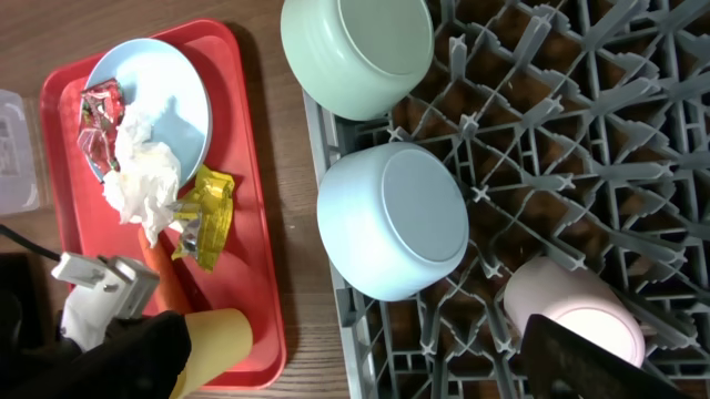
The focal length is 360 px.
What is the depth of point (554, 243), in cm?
29.4
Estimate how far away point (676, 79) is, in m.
0.271
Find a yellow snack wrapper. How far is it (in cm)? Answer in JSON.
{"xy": [203, 208], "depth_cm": 38.8}
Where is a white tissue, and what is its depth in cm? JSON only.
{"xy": [141, 187], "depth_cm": 37.7}
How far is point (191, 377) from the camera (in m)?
0.311
